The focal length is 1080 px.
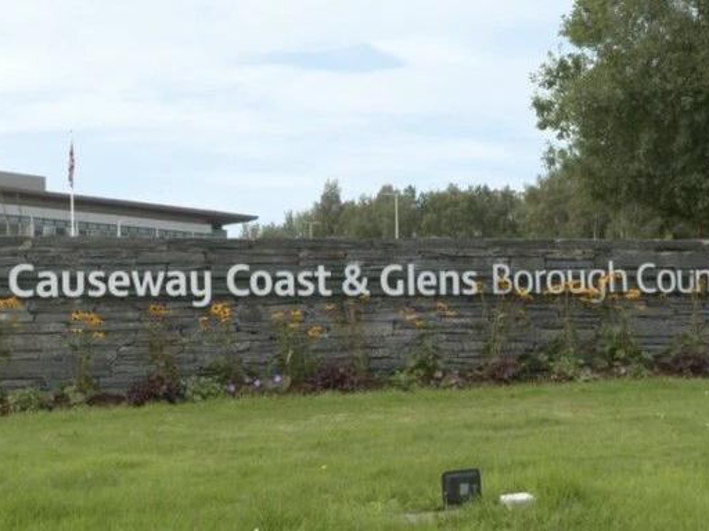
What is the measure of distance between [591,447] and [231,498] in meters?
2.88

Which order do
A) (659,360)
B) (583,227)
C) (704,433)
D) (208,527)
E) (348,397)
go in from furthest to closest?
(583,227) → (659,360) → (348,397) → (704,433) → (208,527)

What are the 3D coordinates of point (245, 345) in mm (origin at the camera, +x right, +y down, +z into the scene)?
(-1216, 891, 12040)

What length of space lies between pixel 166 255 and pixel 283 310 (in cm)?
145

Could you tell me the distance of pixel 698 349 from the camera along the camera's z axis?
42.9 feet

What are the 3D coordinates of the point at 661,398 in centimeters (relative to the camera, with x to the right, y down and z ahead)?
(295, 129, 1052)

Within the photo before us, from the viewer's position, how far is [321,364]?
12057 mm

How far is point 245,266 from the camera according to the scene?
12.2m

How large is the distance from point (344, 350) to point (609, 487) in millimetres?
6569

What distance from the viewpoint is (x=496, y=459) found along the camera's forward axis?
6872mm

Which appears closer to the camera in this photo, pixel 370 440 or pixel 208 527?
pixel 208 527

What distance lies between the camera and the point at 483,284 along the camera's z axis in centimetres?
1291

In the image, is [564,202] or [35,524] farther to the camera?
[564,202]

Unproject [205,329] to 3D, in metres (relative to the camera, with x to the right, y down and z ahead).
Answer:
(-1.65, 0.71, 11.92)

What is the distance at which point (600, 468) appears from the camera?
6559 mm

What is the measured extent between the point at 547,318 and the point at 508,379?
1211 millimetres

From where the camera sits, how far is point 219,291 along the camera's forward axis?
1213 centimetres

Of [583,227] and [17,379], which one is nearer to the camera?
[17,379]

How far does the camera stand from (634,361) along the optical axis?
12850 millimetres

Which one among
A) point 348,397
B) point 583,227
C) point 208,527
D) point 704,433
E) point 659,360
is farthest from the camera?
point 583,227

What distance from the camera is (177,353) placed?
11.8 metres

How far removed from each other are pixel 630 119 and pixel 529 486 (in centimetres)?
1481

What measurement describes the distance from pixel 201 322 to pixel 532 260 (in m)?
4.11
